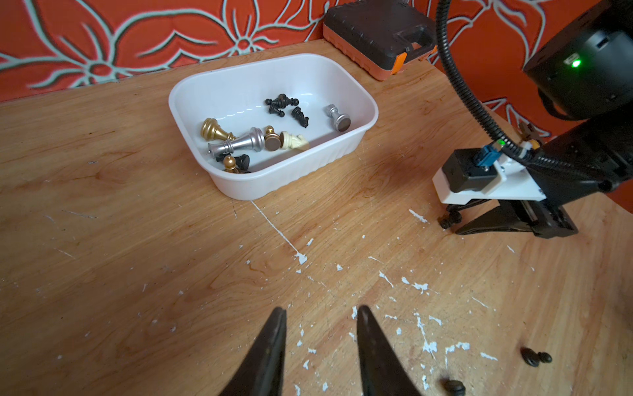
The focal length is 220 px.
Prompt: Is the white storage box at (227, 94) within a radius of 60 cm around the gripper fingertips? Return JSON.
Response: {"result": true}

